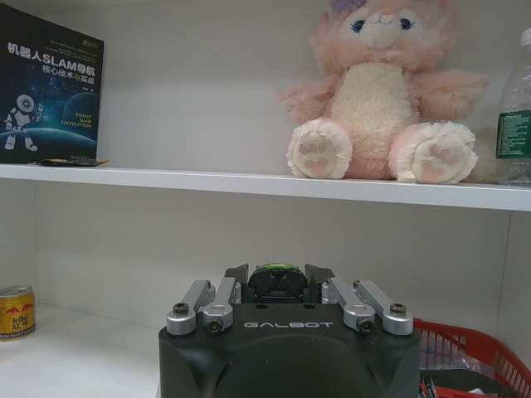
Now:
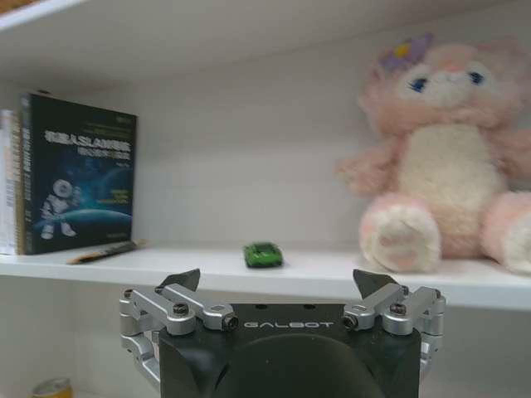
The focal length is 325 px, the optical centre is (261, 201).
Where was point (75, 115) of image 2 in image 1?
[38, 31]
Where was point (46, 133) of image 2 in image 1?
[10, 45]
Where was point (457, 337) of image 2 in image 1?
[374, 259]
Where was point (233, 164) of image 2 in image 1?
[195, 96]
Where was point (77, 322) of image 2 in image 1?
[40, 242]
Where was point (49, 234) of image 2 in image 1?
[10, 145]
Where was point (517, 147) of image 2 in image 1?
[430, 88]
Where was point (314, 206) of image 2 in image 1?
[266, 140]
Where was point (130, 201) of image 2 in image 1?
[95, 126]
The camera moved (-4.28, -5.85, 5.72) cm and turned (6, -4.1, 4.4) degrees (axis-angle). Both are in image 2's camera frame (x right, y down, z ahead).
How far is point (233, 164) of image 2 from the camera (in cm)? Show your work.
In image 1: (195, 96)
Lens distortion: small
Without the rotation = (195, 96) rotated by (-6, 4.1, -4.4) degrees = (214, 138)
Parallax in y = 138 − 164 = -26 px
Pixels from centre = 138 − 201 = -63 px
Depth = (focal length × move down − pixels from centre × move ahead) ÷ parallax = (325 × (-5.85) − (-63) × 5.72) ÷ (-26) = (-1901.25 − (-360.36)) ÷ (-26) = -1540.89 ÷ (-26) = 59.3 cm
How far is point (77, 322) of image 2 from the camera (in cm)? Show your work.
In image 1: (40, 242)
Lens distortion: small
Without the rotation = (40, 242) rotated by (-6, 4.1, -4.4) degrees = (73, 290)
Parallax in y = 290 − 322 = -32 px
Pixels from centre = 290 − 201 = 89 px
Depth = (focal length × move down − pixels from centre × move ahead) ÷ parallax = (325 × (-5.85) − 89 × 5.72) ÷ (-32) = (-1901.25 − 509.08) ÷ (-32) = -2410.33 ÷ (-32) = 75.3 cm
